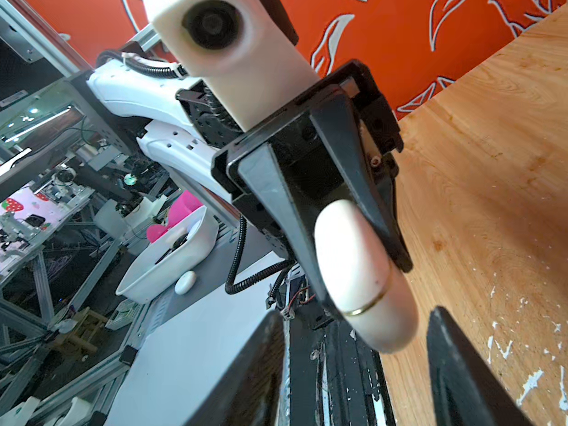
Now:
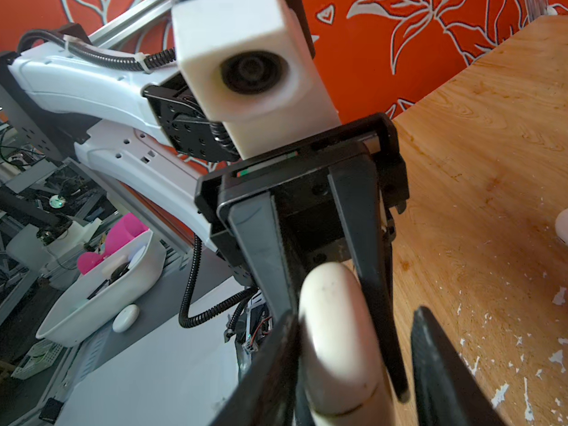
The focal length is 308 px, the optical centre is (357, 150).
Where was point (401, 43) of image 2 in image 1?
[441, 17]
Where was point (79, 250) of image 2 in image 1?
[149, 222]
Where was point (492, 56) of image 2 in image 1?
[544, 25]
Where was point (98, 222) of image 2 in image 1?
[164, 198]
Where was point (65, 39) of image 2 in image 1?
moved
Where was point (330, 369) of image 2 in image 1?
moved
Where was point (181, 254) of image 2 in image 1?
[231, 228]
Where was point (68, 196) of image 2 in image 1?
[139, 175]
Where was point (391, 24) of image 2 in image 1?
out of view
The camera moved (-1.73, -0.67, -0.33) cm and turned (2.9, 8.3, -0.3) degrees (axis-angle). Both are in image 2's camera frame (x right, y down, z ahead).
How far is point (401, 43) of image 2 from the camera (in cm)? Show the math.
Same point in image 1: (441, 17)
Lens distortion: small, but non-square pixels can throw off triangulation
Depth ≈ 73.3 cm
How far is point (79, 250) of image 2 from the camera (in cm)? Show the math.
Same point in image 1: (149, 222)
Lens distortion: small, but non-square pixels can throw off triangulation
Depth ≈ 102.1 cm
